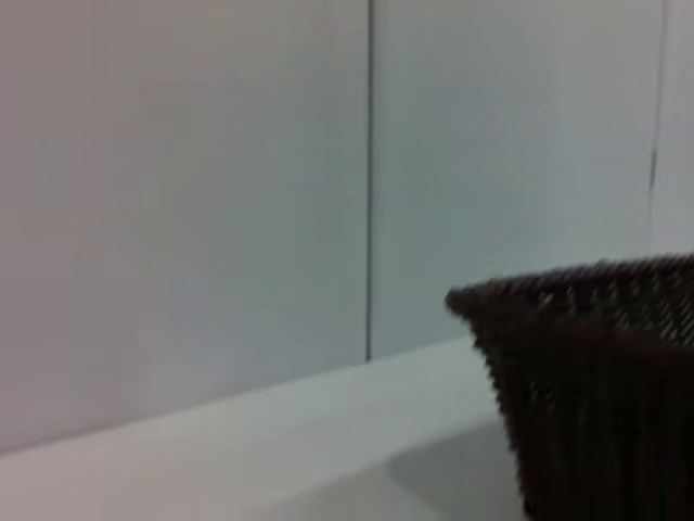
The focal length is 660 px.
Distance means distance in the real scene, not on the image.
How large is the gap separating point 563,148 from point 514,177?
0.216 ft

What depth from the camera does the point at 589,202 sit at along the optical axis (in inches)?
26.90

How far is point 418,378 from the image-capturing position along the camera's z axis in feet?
1.832

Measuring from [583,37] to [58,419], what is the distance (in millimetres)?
551

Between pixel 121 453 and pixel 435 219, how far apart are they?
315 millimetres

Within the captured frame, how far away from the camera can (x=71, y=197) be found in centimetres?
42.3

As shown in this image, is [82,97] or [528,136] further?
[528,136]

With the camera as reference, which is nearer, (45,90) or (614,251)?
(45,90)

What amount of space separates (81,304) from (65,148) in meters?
0.103

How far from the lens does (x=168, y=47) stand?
43.1 centimetres

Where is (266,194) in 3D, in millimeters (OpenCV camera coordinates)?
(-55, -51, 494)

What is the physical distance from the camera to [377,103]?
52.1 centimetres

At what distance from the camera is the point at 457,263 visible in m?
0.609

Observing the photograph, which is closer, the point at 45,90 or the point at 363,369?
the point at 45,90

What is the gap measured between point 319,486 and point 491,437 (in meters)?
0.133

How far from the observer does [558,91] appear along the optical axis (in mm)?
621

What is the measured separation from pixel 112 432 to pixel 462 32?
0.412 metres

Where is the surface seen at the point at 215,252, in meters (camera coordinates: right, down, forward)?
(-0.091, -0.008, 0.485)

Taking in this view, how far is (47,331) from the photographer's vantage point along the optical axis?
1.432 feet

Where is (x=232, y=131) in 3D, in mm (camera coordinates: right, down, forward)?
(-76, -93, 467)

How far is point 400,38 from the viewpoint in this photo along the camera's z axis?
1.698 ft
